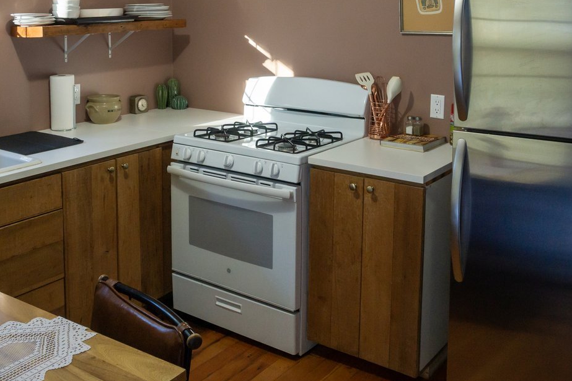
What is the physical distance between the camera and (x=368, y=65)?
3.75 meters

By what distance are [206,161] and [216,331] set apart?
861 millimetres

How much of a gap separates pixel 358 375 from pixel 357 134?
113cm

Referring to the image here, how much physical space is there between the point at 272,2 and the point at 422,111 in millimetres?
1035

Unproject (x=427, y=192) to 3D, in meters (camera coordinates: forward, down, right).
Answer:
(2.99, 0.01, 0.55)

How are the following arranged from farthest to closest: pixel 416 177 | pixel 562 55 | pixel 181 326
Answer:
pixel 416 177
pixel 562 55
pixel 181 326

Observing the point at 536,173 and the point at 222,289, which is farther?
the point at 222,289

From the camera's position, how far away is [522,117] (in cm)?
252

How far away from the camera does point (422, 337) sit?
3.16 meters

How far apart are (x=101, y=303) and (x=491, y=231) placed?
134 cm

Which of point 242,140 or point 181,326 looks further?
point 242,140

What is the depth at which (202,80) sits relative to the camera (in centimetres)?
441

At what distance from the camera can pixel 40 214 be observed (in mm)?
3113

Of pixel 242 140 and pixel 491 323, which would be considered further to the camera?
pixel 242 140

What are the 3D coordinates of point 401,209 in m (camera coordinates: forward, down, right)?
(3.04, 0.08, 0.45)

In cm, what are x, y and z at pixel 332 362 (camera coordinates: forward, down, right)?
(346, 77, 21)

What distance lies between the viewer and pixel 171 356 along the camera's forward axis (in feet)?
6.02

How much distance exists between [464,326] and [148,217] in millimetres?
1615

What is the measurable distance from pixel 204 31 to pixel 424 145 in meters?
1.61

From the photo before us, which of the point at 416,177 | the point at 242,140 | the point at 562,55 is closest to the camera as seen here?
the point at 562,55

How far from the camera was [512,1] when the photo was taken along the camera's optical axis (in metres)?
2.47

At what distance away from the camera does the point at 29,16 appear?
11.2 ft

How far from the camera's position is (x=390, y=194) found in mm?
3053
